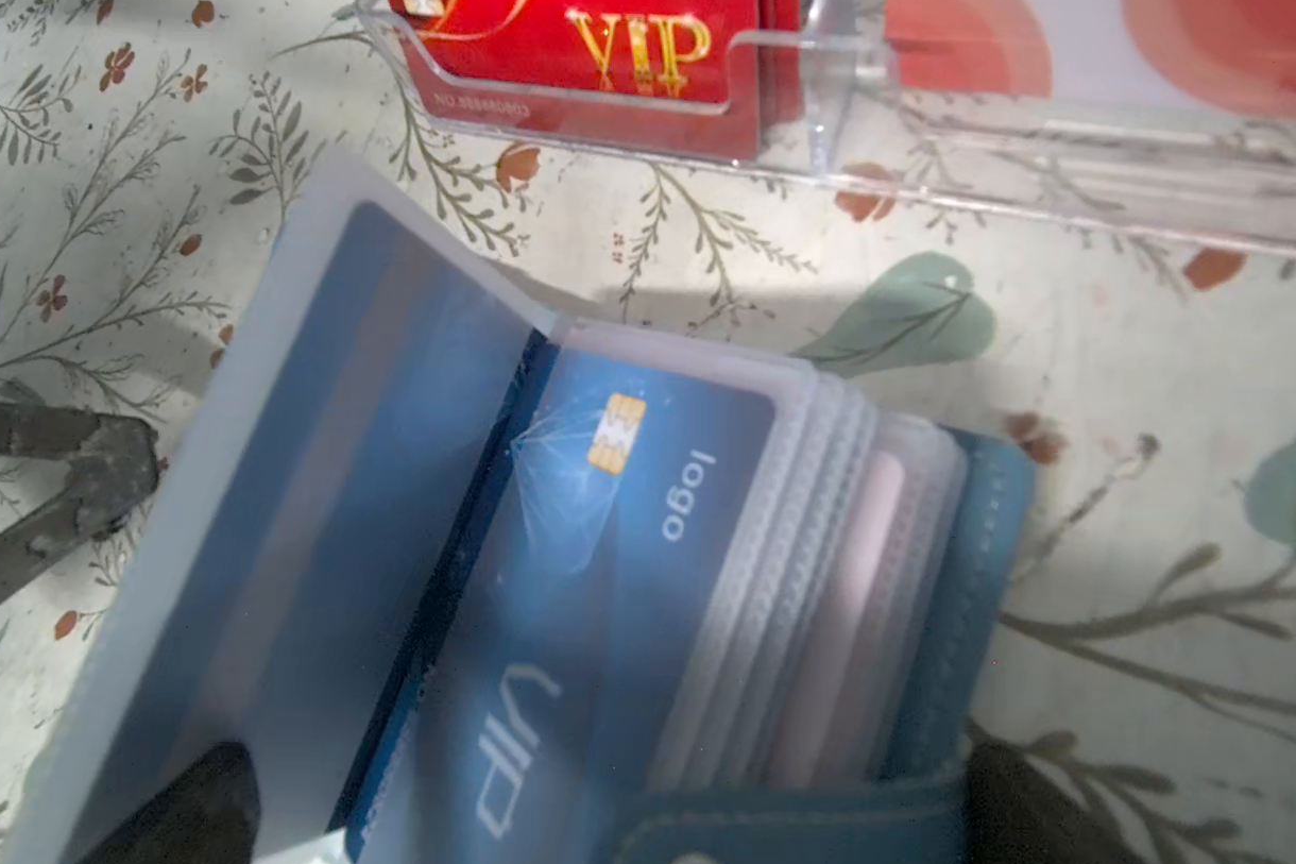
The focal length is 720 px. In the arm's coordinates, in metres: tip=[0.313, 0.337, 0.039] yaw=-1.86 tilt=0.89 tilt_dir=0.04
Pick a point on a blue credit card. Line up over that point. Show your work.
Blue credit card: pixel (526, 727)
Where the gripper would land: (605, 786)
Error right in the image ≈ -0.010 m
Error up in the image ≈ 0.006 m
Image right, in the arm's axes = (cos(yaw), sin(yaw)) = (cos(-1.86), sin(-1.86)) = (-0.285, -0.958)
Image up, in the arm's axes = (-sin(yaw), cos(yaw)) = (0.958, -0.285)
Move = error right * image right + error up * image up = -0.010 * (-0.285, -0.958) + 0.006 * (0.958, -0.285) = (0.009, 0.008) m
New position = tip + move = (0.313, 0.337) + (0.009, 0.008) = (0.322, 0.345) m
Distance to move = sqrt(0.009^2 + 0.008^2) = 0.012 m
Lined up before the move (within 0.02 m)? 0.012 < 0.02, so yes
